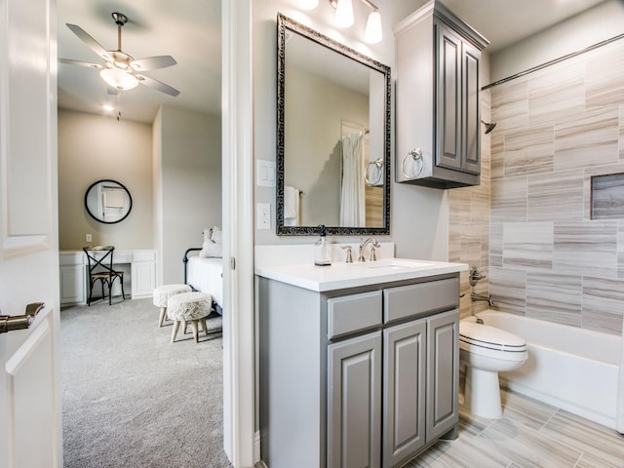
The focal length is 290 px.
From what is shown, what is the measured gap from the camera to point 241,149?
1346 mm

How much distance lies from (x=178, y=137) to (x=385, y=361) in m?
4.57

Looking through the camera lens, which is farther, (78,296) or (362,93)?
(78,296)

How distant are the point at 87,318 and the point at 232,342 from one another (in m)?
3.24

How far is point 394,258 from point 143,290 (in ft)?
13.8

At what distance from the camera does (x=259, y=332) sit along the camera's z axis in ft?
4.61

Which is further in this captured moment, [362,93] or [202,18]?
[202,18]

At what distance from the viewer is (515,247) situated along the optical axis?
2615 mm

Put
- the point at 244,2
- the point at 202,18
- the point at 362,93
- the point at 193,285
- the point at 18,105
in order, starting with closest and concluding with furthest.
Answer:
1. the point at 18,105
2. the point at 244,2
3. the point at 362,93
4. the point at 202,18
5. the point at 193,285

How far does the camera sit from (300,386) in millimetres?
1116

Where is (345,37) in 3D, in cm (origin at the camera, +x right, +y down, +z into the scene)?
(20, -118, 173)

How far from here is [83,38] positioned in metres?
2.23

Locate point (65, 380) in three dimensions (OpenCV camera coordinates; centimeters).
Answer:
(-176, 105, 207)

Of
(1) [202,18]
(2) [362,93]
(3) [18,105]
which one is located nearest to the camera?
(3) [18,105]

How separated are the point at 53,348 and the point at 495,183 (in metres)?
3.26

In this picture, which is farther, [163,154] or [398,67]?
[163,154]

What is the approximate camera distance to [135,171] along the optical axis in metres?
4.95

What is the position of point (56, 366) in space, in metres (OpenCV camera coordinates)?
(-0.81, 0.42, 0.91)

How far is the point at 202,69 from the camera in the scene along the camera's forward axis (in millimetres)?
3338

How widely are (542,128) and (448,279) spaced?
6.36 feet

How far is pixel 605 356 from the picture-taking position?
2102 mm

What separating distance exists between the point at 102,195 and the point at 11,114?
16.4 feet

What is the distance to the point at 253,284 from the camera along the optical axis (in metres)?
1.41
